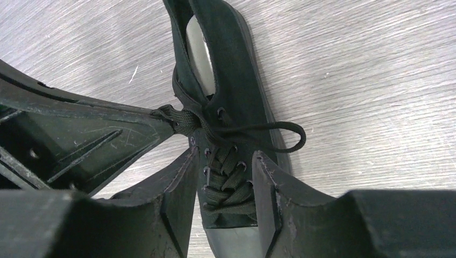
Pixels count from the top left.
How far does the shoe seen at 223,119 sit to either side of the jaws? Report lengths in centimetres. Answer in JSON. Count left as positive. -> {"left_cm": 0.1}
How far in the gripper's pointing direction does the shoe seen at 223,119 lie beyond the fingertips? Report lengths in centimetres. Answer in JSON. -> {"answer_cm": 3.1}
